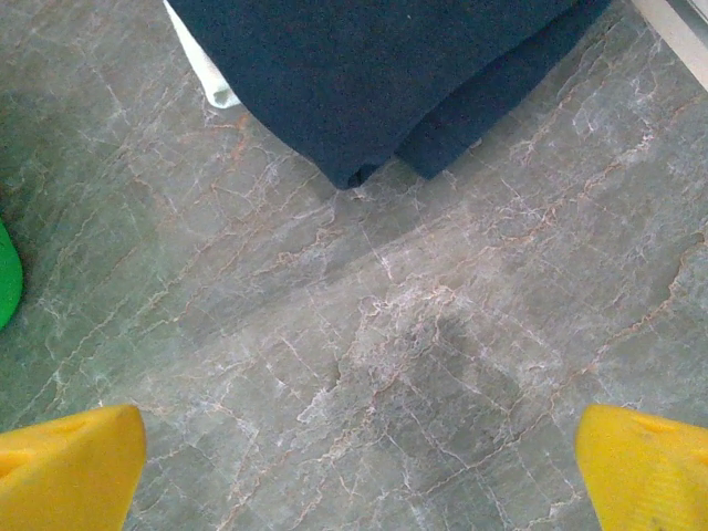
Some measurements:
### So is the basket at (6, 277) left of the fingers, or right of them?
left

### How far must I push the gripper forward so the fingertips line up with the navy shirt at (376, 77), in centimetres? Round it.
10

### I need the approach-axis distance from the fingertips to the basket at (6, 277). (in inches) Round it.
6

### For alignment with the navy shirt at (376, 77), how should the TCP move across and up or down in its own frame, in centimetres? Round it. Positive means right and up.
(1, 6)

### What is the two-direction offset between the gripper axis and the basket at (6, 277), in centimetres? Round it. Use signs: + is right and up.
(-19, -4)

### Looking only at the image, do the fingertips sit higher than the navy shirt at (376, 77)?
no

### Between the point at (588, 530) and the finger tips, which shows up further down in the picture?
the point at (588, 530)

